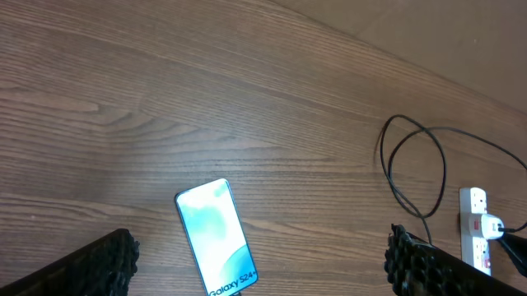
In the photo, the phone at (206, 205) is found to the left of the gripper.
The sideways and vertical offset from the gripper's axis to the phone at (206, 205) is 80 mm left and 162 mm down.
